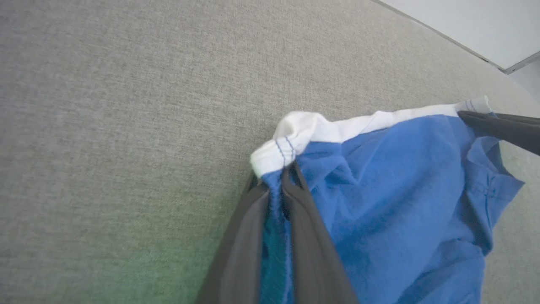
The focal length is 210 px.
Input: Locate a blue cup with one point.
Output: I don't see any blue cup in this image.
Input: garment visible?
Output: Yes
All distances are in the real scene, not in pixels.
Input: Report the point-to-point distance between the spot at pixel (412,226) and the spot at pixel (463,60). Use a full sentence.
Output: The 3D distance between the spot at pixel (412,226) and the spot at pixel (463,60) comes to 31.3 centimetres.
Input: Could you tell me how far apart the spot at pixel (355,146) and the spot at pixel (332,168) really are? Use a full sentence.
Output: The spot at pixel (332,168) lies at a distance from the spot at pixel (355,146) of about 4.2 centimetres.
